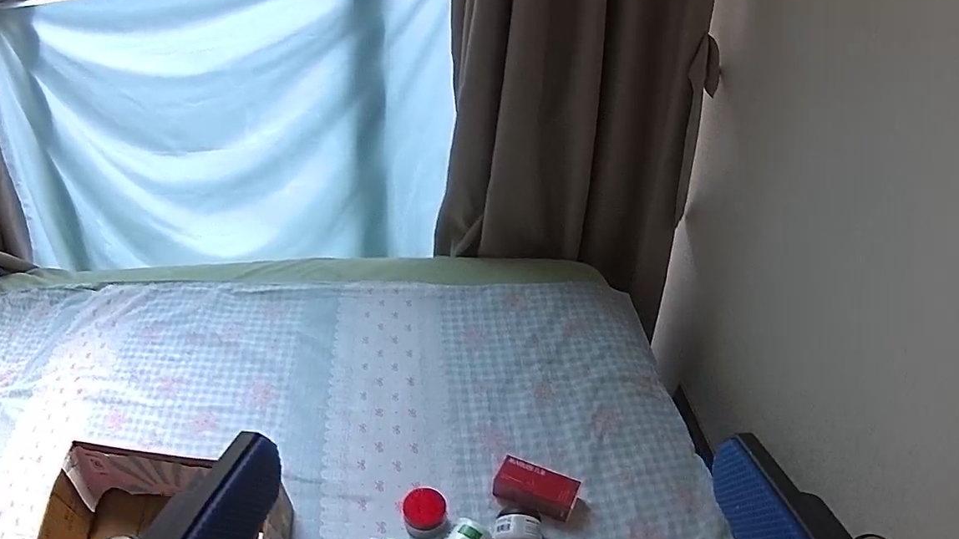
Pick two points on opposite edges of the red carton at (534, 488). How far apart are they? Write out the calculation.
Real size: about 10.4 cm
Edges: (494, 475), (576, 502)
Size in pixels = sqrt((576 - 494)^2 + (502 - 475)^2) = 86 px
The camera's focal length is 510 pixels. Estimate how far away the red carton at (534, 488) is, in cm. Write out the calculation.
Depth = focal length * real size / size in pixels = 510 * 10.4 / 86 = 61.7 cm
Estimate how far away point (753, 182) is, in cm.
74.8
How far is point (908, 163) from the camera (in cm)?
43.1
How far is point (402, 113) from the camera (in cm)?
105.7
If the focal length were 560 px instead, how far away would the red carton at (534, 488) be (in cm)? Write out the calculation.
Depth = focal length * real size / size in pixels = 560 * 10.4 / 86 = 67.7 cm
